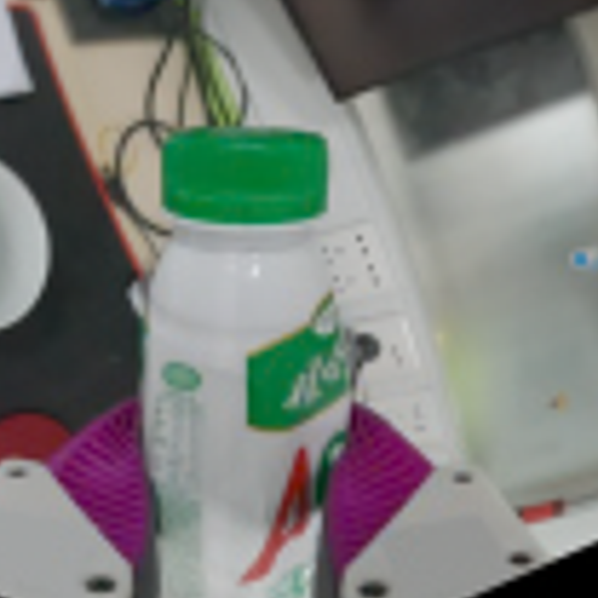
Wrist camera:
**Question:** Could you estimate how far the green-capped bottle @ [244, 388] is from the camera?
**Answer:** roughly 0.097 m

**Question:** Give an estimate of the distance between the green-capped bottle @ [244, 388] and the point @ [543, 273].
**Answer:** roughly 0.539 m

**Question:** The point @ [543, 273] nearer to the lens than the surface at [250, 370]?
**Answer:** no

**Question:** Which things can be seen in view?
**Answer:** A white bottle with a green cap, purple gripper fingers, cables, a power strip and a black mat with a red edge are in view.

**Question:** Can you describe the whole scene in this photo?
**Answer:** A gripper with ribbed purple fingers is around a white bottle with a green cap, seen from above. Behind it are tangled cables, a power strip and a black mat with a red edge. A pale, glossy surface fills much of the right side.

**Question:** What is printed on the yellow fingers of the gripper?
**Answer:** The gripper's fingers are purple, not yellow, and they show ridges rather than any visible print.

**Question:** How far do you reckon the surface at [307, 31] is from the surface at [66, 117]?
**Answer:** roughly 0.239 m

